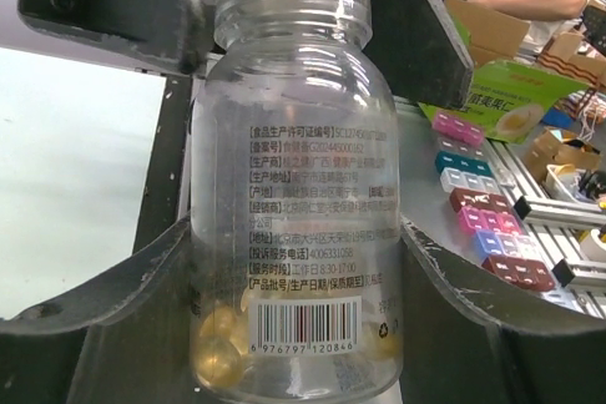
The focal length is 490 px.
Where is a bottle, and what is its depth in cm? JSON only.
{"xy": [297, 303], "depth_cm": 9.9}
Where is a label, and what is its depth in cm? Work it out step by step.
Location: (287, 328)
Opposite edges: (250, 329), (361, 325)
Apparent size = sqrt((361 - 250)**2 + (329 - 325)**2) = 111 px
Real size ~ 2.3 cm
Depth = focal length * real size / apparent size = 490 * 2.3 / 111 = 10.2 cm
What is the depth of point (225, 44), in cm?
11.8
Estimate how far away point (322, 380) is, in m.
0.097
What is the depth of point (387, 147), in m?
0.113
